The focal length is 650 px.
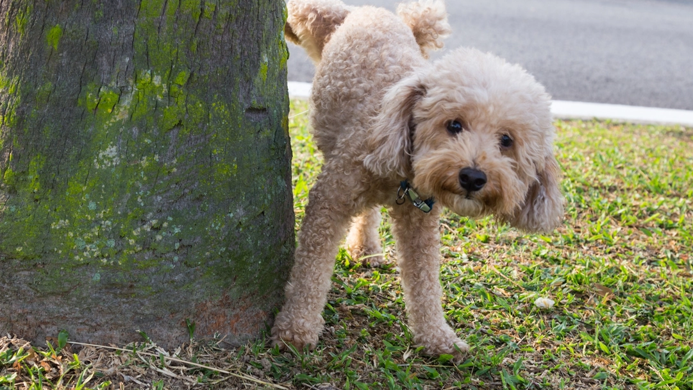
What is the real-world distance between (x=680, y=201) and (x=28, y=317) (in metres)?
4.31

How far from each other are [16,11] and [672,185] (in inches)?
180

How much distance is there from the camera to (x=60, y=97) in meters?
2.26

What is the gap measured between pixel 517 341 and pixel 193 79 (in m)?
1.97

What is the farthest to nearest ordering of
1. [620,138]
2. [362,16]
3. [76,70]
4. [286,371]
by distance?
[620,138] → [362,16] → [286,371] → [76,70]

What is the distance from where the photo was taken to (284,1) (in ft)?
8.91

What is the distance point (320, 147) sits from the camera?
3.31 metres

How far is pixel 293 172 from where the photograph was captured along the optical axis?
179 inches

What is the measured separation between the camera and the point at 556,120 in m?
6.20

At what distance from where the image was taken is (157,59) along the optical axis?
2309 mm

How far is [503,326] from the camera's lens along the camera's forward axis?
3.29 meters

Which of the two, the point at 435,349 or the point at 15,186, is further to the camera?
the point at 435,349

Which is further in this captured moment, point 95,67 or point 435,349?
point 435,349

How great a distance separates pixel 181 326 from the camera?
2597mm

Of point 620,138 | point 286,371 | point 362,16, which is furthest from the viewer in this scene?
point 620,138

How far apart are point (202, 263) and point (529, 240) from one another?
2306mm

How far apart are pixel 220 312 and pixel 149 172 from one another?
663mm

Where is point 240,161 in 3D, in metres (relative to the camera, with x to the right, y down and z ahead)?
(-0.42, -0.13, 2.58)

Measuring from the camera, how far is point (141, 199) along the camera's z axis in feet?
7.84

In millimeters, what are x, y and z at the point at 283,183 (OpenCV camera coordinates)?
(-274, -52, 2849)

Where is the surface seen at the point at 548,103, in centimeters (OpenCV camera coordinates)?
(84, -38, 270)

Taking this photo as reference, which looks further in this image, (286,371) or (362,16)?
(362,16)

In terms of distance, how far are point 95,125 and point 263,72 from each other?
0.68 meters
